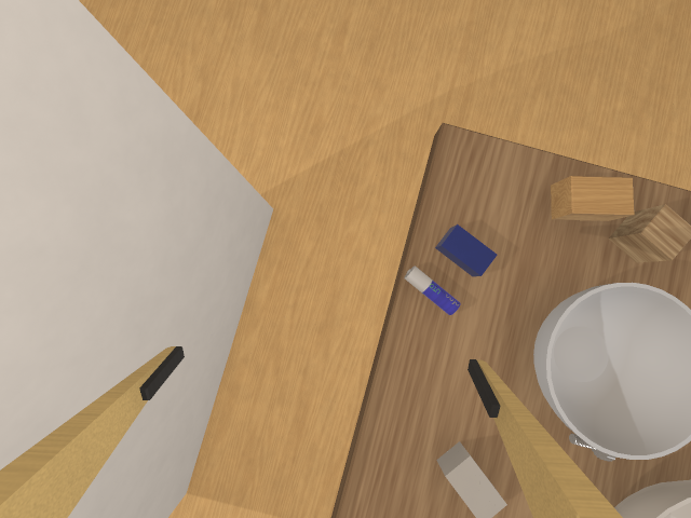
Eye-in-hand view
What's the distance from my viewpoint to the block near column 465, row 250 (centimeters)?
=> Roughly 26.3 cm from the viewpoint.
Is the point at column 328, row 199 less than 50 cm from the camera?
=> nope
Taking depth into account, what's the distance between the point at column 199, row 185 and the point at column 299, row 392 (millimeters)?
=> Around 738 mm, point to point.
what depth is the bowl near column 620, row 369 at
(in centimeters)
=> It's about 26.9 cm away.
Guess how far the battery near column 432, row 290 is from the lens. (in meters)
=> 0.265 m.
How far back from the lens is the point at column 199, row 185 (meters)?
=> Roughly 0.566 m from the viewpoint.
